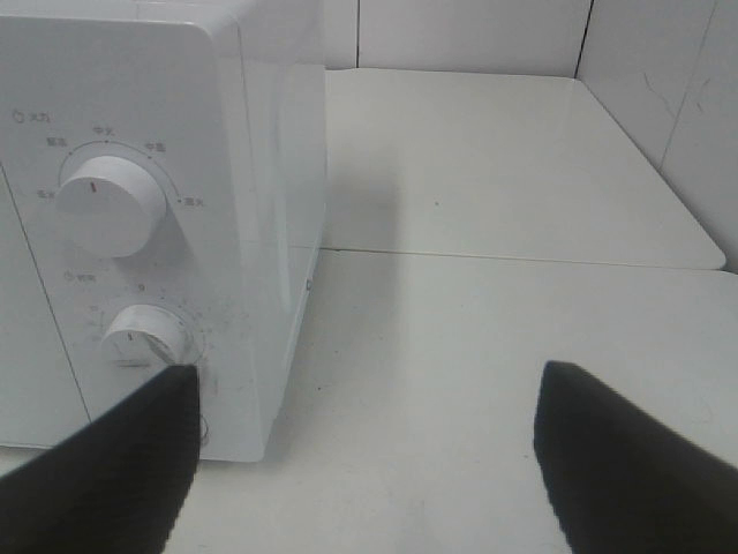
As seen in the photo, which lies farther from the camera: pixel 543,32 or pixel 88,284?
Answer: Pixel 543,32
As seen in the photo, which lies farther from the camera: pixel 596,28 or pixel 359,513?
Answer: Pixel 596,28
As seen in the photo, which lies farther from the camera: pixel 213,222 or pixel 373,361?
Answer: Pixel 373,361
Depth estimate for pixel 511,315, please. Report lengths in cm. No need to be exact.
Answer: 47 cm
Kindly provide the distance between pixel 373,361 and pixel 596,28. Report lengths in cm. No need to be exact.
Answer: 77 cm
How far are pixel 511,315 and pixel 88,284 from each other (cm)? No need to be exact.
Answer: 32 cm
Please give distance of pixel 213,222 from pixel 359,513. Report lengths in cm. No need to be exact.
Answer: 18 cm
